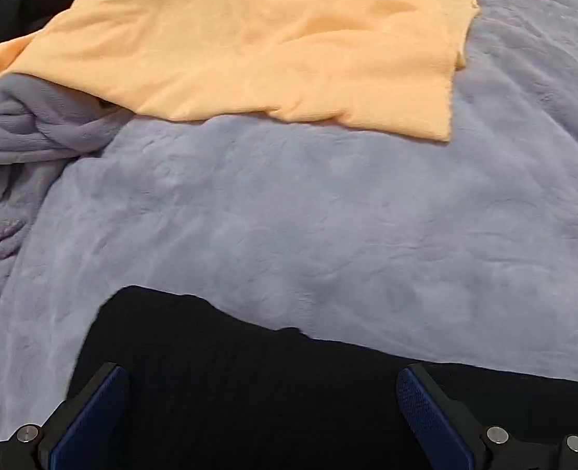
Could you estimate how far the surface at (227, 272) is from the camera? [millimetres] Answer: 152 mm.
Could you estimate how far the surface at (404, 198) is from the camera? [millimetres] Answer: 151 mm.
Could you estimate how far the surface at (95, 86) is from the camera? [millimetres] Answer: 243 mm.
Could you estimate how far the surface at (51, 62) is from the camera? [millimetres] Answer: 227 mm.
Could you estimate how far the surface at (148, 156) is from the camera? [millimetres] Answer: 220 mm.
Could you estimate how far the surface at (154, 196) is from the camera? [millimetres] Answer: 196 mm.
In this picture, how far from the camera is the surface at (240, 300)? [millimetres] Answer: 141 mm.
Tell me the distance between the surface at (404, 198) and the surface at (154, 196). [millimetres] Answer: 150 mm.
